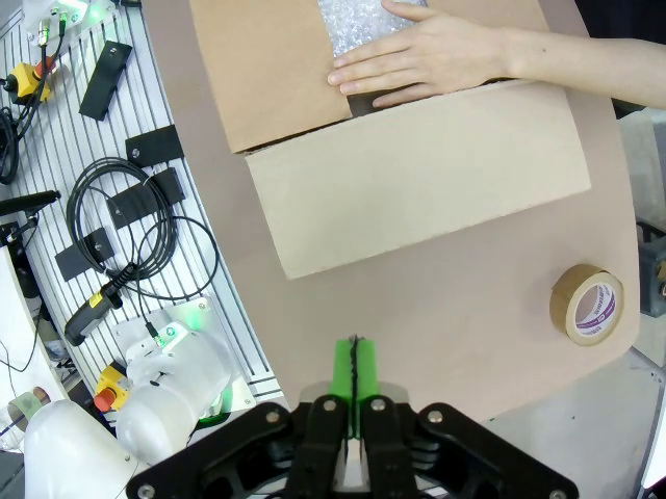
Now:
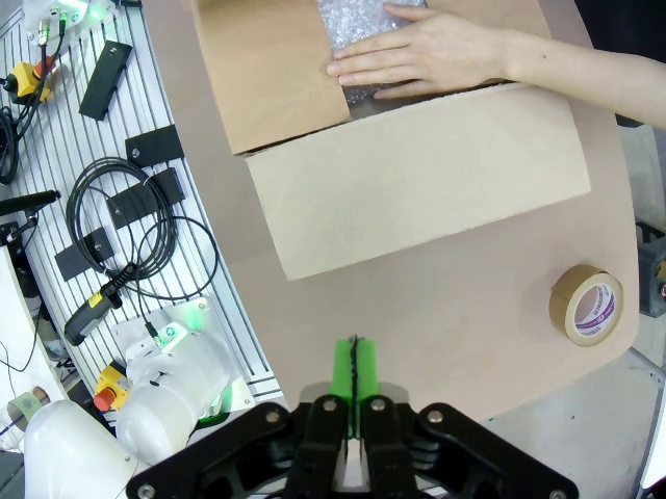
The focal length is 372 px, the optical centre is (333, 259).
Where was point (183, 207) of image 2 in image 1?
[183, 207]
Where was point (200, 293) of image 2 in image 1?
[200, 293]
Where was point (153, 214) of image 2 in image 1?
[153, 214]
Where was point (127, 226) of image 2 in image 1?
[127, 226]
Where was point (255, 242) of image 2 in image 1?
[255, 242]
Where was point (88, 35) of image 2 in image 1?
[88, 36]
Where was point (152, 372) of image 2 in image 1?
[152, 372]
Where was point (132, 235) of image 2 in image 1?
[132, 235]
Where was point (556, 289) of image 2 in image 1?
[556, 288]
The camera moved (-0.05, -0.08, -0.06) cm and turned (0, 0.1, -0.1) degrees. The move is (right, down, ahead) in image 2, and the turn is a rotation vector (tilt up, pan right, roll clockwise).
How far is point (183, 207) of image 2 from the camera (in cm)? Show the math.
In image 1: (183, 207)
Lens distortion: too large to triangulate
Estimated depth: about 59.6 cm
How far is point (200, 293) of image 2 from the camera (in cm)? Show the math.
In image 1: (200, 293)
Lens distortion: too large to triangulate
Estimated depth: about 63.3 cm
